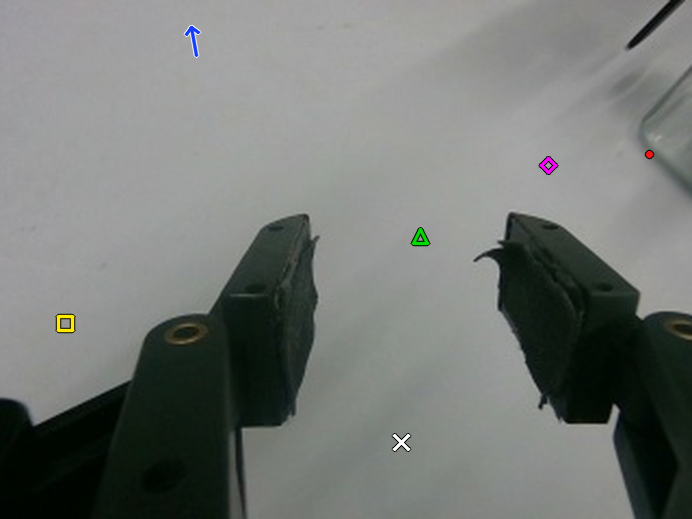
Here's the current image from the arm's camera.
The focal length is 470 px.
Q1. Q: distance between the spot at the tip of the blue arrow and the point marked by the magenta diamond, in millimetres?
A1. 188 mm

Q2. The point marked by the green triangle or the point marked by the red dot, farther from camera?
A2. the point marked by the red dot

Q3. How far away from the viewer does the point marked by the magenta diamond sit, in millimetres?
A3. 222 mm

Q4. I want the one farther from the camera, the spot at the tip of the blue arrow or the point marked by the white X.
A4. the spot at the tip of the blue arrow

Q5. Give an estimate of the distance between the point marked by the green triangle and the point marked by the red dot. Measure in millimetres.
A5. 139 mm

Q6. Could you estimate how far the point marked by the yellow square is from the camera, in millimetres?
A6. 167 mm

